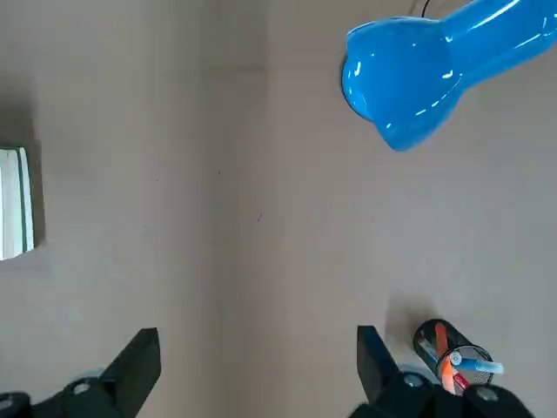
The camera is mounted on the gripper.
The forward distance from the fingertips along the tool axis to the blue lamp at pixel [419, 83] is 9.7 centimeters.
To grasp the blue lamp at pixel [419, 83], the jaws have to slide right.
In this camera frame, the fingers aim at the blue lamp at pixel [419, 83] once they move up.
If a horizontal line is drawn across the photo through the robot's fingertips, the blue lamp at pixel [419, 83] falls above it.
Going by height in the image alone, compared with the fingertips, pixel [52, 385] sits lower.
